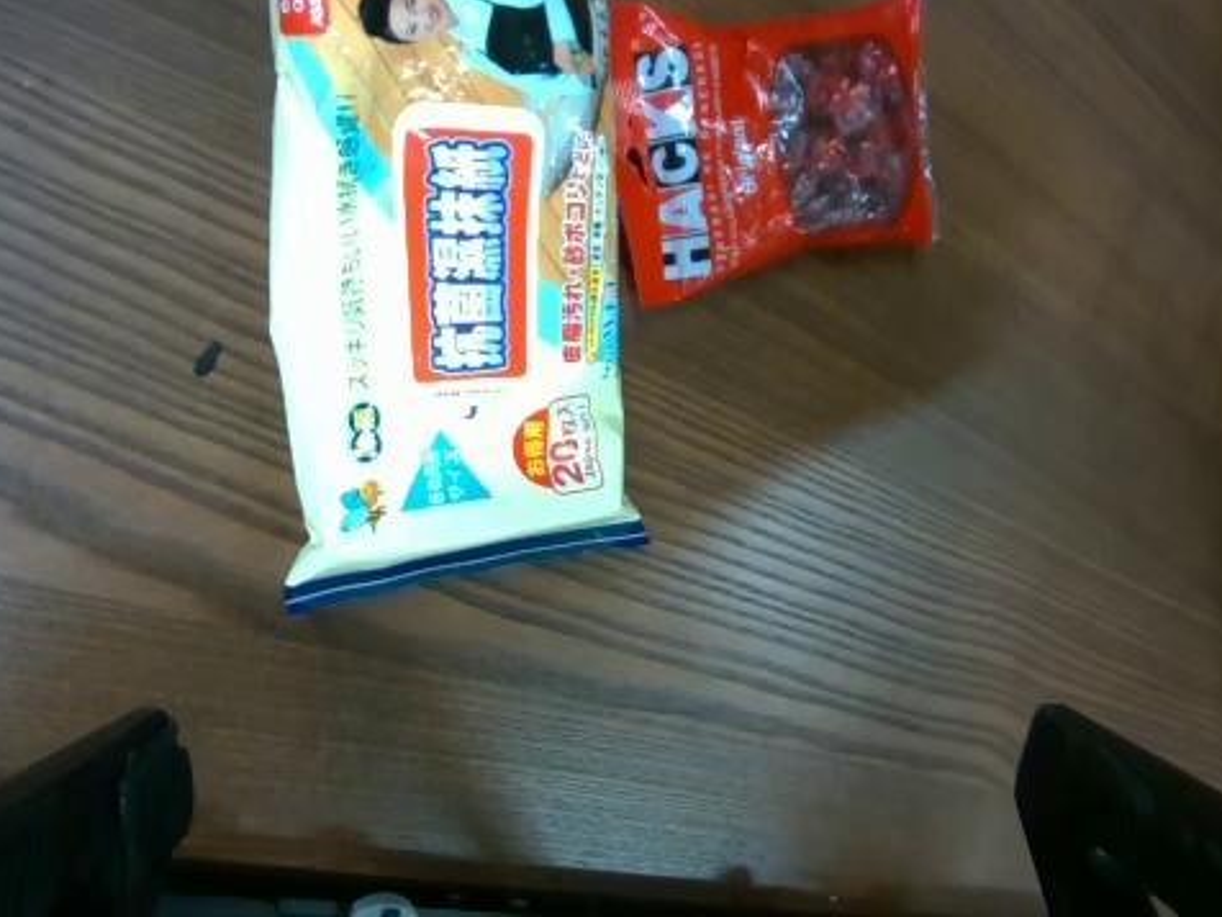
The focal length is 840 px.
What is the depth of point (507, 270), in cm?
28.6
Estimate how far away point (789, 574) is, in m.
0.396
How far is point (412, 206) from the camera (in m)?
0.267
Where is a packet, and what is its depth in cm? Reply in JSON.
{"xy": [445, 312], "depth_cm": 28.1}
